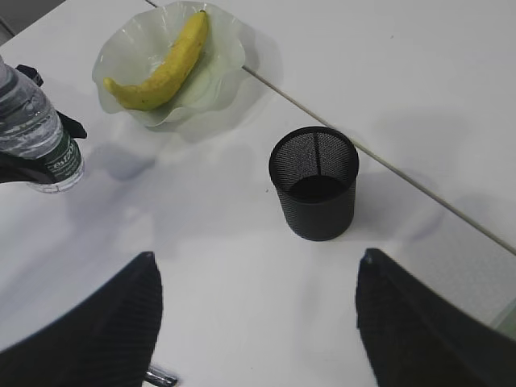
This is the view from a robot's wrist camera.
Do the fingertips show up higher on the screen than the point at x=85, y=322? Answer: yes
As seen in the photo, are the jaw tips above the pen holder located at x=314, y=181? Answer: no
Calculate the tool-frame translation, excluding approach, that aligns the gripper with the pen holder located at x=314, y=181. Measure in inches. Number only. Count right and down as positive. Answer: (3, 5)
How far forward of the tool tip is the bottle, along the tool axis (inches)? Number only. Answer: 9
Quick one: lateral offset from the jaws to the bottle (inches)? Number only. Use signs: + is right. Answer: -7
